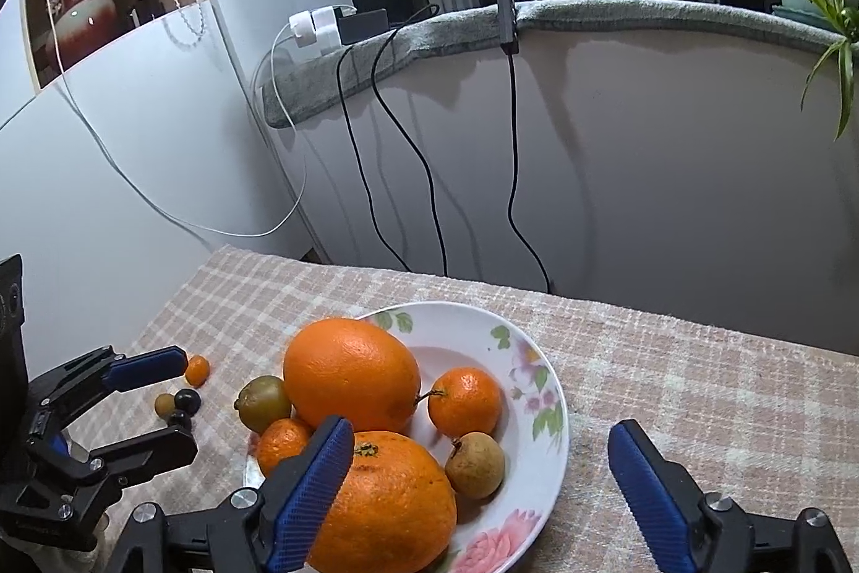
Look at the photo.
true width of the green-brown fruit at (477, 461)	2.6 centimetres.
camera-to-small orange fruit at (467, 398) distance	17.8 centimetres.
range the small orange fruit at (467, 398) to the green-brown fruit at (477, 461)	3.2 centimetres.
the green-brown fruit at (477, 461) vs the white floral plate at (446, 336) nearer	The green-brown fruit.
